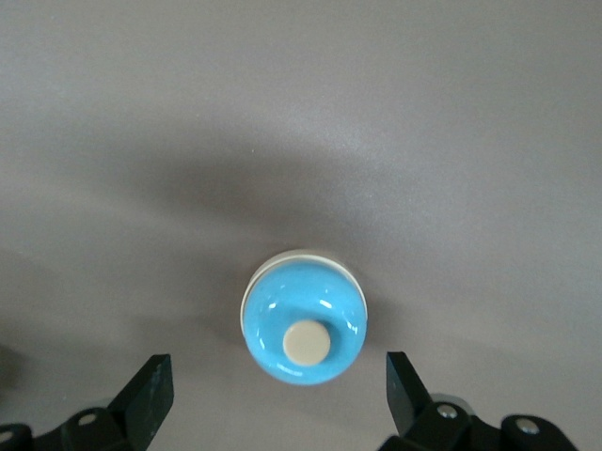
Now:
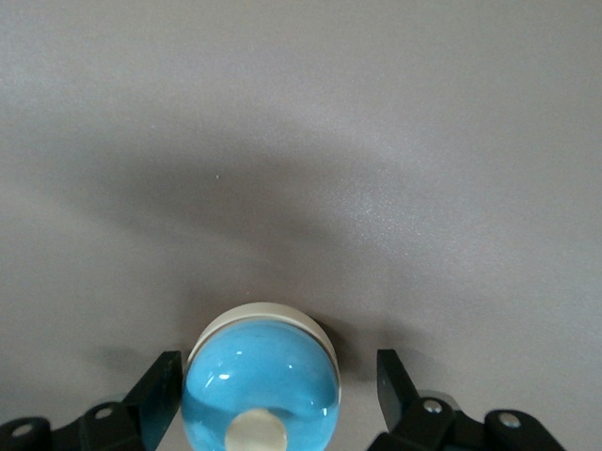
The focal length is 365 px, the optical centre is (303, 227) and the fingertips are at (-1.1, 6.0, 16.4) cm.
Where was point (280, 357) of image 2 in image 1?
[317, 285]
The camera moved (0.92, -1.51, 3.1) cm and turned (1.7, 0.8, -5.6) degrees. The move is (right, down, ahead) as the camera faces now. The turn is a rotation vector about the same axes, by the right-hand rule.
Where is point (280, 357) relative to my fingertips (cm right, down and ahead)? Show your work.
In image 1: (317, 285)
Lens distortion: small
Without the rotation = (317, 285) rotated by (-1.7, -0.8, 5.6) degrees = (306, 297)
Shift in y = 297 - 357 = -60 px
Pixels from centre = 297 - 227 = 70 px
Depth = (focal length * move down - pixels from centre * move ahead) / shift = (365 * (-1.51) - 70 * 3.1) / (-60) = (-551.15 - 217) / (-60) = -768.15 / (-60) = 12.8 cm
Right of the camera = (x - centre x) * depth / focal length = (280 - 303) * 12.8 / 365 = -0.8 cm
Down from the camera = (y - centre y) * depth / focal length = (357 - 227) * 12.8 / 365 = 4.6 cm
Offset = (right, down, depth) - fingertips = (-0.8, 4.6, 12.8) - (-1.1, 6.0, 16.4) = (0.3, -1.4, -3.6) cm
Between the fingers? maybe
